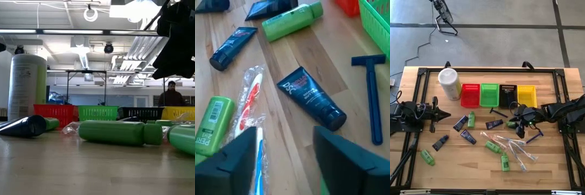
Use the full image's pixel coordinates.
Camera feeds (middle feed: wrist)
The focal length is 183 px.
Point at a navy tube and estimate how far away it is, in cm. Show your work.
Position in the image: (312, 96)
Endpoints: (304, 109), (323, 90)
Size in pixels = √((323 - 304)² + (109 - 90)²) = 27 px
Actual size ≈ 3.3 cm
Depth = focal length × actual size / size in pixels = 183 × 3.3 / 27 = 22.4 cm
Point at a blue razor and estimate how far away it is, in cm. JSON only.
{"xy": [372, 96], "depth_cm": 20.3}
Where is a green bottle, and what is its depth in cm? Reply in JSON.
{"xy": [212, 125], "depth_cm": 23.7}
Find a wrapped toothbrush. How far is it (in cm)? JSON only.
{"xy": [246, 107], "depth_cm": 25.0}
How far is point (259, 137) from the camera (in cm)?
22.7
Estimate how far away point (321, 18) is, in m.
0.292
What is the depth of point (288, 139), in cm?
22.1
